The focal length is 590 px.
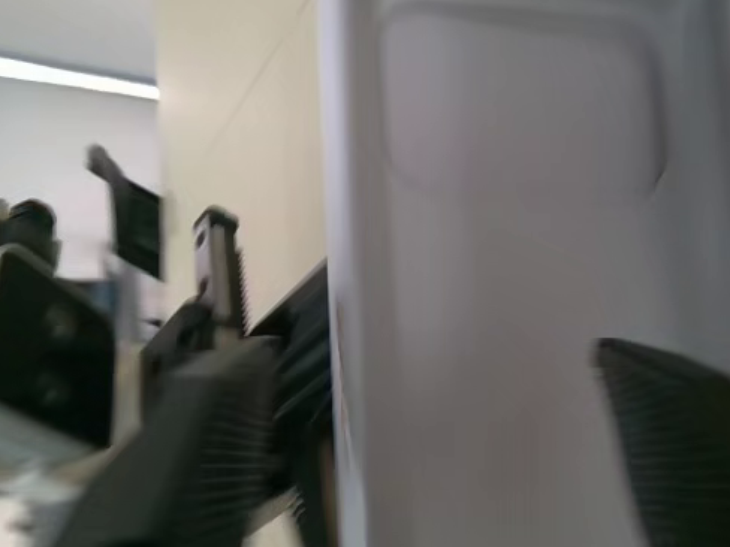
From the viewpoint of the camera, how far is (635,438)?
0.283ft

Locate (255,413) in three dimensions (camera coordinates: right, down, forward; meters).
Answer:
(-0.016, 0.021, 0.087)

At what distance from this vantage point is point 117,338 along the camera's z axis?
156 mm

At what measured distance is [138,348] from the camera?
0.526 ft

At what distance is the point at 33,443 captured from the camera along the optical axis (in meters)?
0.130

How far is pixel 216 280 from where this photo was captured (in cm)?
15.9

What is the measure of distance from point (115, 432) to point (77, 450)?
0.010 meters

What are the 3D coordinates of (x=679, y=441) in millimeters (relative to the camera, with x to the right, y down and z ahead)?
(41, 22, 74)

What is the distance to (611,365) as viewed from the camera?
94mm

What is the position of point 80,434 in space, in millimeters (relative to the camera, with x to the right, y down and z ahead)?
(-66, 37, 136)

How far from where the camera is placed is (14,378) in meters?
0.123

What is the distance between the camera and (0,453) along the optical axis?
13.1 cm

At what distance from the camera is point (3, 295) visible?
0.127 metres
